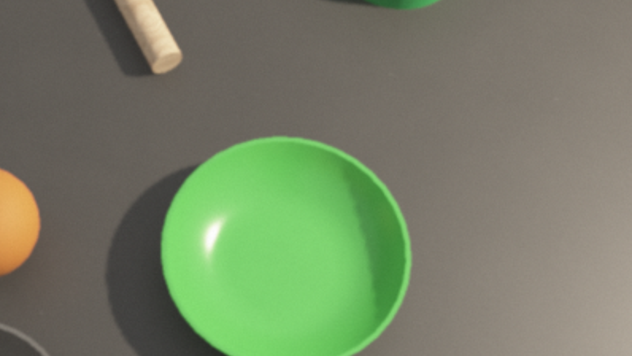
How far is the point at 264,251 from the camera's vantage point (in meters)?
0.792

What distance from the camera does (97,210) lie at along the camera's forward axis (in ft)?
2.606

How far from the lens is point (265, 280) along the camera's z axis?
78.3 cm

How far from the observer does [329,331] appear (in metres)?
0.765

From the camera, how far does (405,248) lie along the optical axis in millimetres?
773

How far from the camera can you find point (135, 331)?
2.492ft

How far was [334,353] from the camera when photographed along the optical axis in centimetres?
74.2

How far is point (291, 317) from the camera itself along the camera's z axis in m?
0.774
